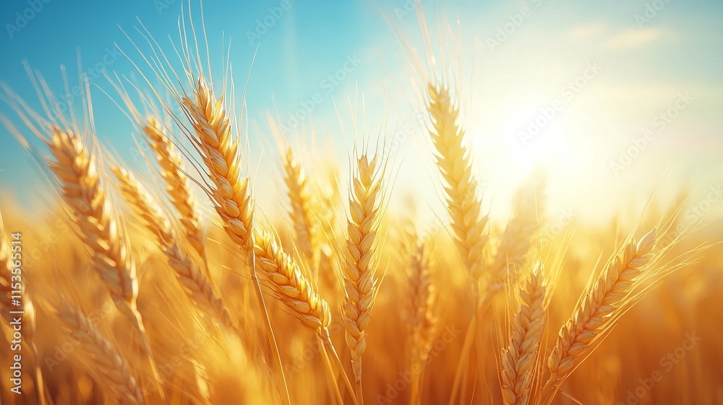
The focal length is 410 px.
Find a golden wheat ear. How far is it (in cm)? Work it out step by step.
Location: (457, 178)
Endpoints: (437, 85), (478, 278)
Size in pixels = sqrt((478 - 437)^2 + (278 - 85)^2) = 197 px
Actual size ≈ 9.3 cm
Depth = focal length * actual size / size in pixels = 410 * 9.3 / 197 = 19.4 cm
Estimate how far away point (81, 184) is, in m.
0.17
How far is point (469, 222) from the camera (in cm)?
19.1
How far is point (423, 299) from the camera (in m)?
0.22
